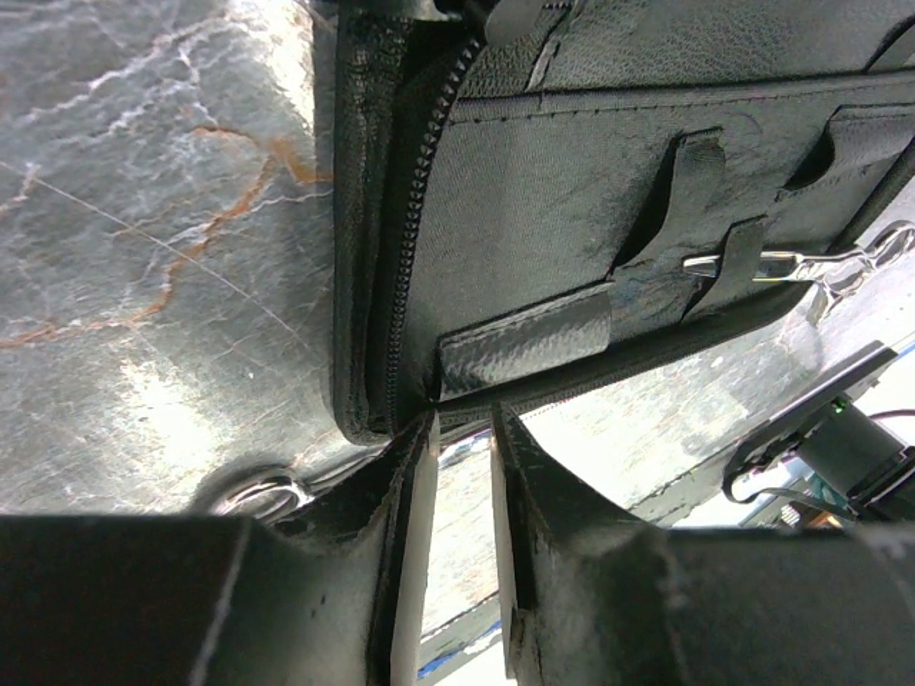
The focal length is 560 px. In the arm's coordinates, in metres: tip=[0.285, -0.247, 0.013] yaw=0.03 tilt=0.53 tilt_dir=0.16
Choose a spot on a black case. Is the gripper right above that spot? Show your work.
Black case: pixel (532, 182)
Where the gripper would land: (458, 413)
Gap right in the picture ≈ 0.018 m
Gap up in the picture ≈ 0.063 m
Picture right, in the arm's axes = (cos(yaw), sin(yaw)) = (cos(0.03), sin(0.03)) = (1.000, 0.030)
Picture up, in the arm's axes = (-sin(yaw), cos(yaw)) = (-0.030, 1.000)
Move = gap right · picture right + gap up · picture up = 0.018 · (1.000, 0.030) + 0.063 · (-0.030, 1.000) = (0.016, 0.064) m
Target = tip + move = (0.285, -0.247) + (0.016, 0.064) = (0.301, -0.183) m
Length of the move = √(0.016² + 0.064²) = 0.066 m
Lined up (within 0.02 m)? 0.066 ≥ 0.02, so no
